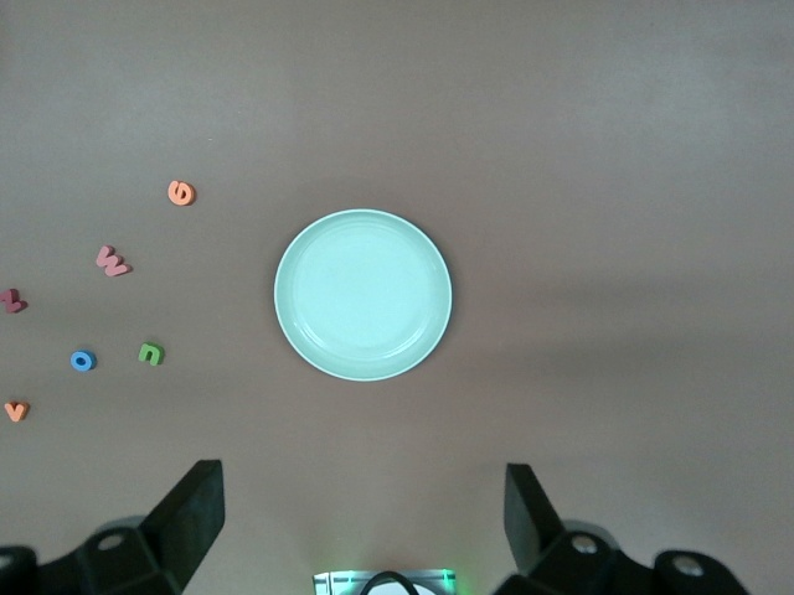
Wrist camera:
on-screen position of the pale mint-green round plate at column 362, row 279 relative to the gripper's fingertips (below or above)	Above
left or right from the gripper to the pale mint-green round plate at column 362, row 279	Left
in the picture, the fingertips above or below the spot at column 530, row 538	Above
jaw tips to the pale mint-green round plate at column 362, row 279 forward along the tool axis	39.8 cm
